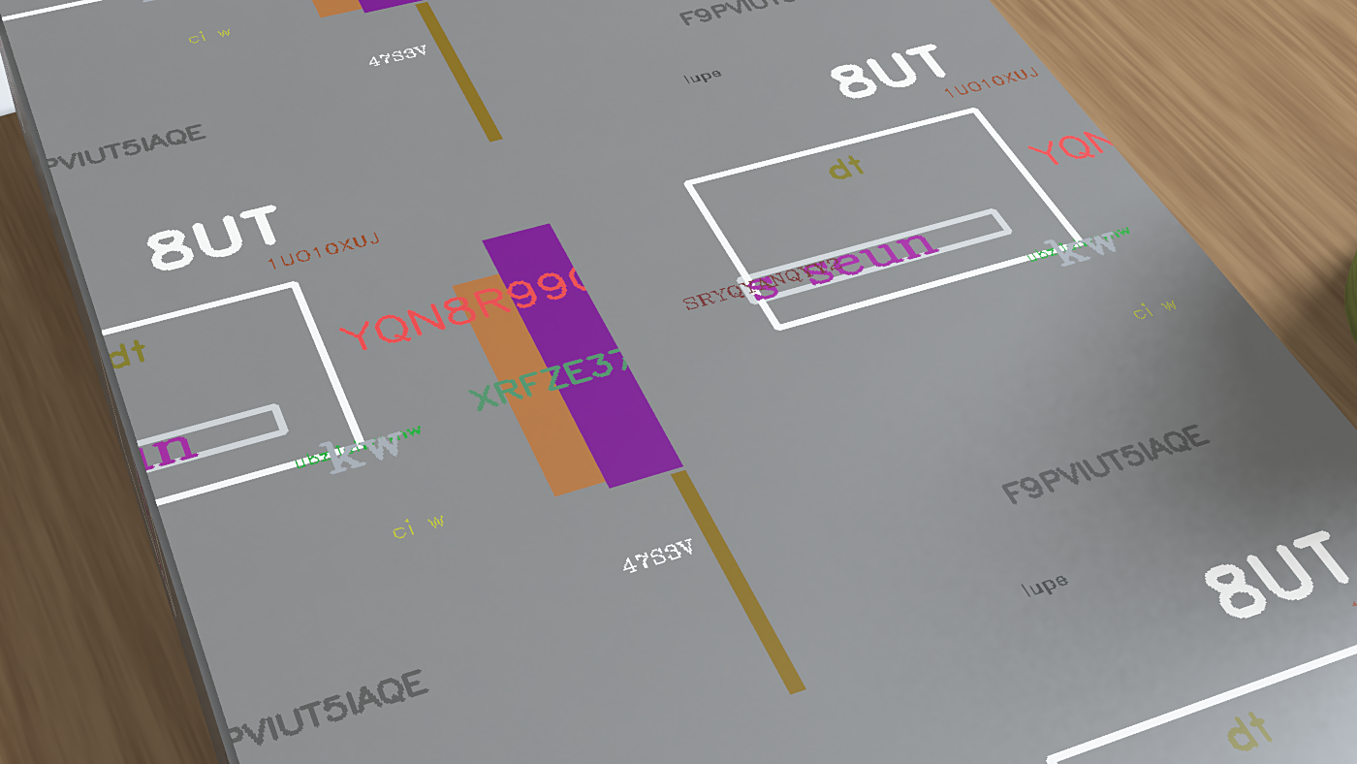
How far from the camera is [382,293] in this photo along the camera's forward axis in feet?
0.94

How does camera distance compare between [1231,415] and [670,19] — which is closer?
[1231,415]

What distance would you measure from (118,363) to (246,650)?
0.05 metres

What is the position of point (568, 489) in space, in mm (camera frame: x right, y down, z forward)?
(-14, 14, 262)

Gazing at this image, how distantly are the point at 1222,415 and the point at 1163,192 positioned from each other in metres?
0.09

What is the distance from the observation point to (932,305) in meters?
0.29

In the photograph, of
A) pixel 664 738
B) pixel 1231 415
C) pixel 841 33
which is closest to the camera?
pixel 664 738

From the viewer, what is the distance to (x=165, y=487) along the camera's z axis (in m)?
0.26

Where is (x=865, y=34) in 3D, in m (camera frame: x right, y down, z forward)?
(0.030, -0.055, 0.329)

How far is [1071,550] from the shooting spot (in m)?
0.26

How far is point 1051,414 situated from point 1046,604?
3.2cm

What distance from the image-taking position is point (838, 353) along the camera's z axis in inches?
11.01

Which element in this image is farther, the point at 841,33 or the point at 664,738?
the point at 841,33

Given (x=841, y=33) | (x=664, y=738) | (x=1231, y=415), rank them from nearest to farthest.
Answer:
(x=664, y=738) → (x=1231, y=415) → (x=841, y=33)

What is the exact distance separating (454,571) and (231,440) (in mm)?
37

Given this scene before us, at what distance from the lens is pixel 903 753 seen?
0.774 ft

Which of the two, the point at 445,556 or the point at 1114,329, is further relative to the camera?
the point at 1114,329

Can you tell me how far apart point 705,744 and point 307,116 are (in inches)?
4.92

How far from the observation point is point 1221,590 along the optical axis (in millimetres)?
253

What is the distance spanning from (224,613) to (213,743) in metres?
0.03

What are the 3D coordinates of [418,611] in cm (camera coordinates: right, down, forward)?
(-3.1, 2.7, 24.8)

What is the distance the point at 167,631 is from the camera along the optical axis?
0.29 metres

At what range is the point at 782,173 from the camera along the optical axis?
0.30 m
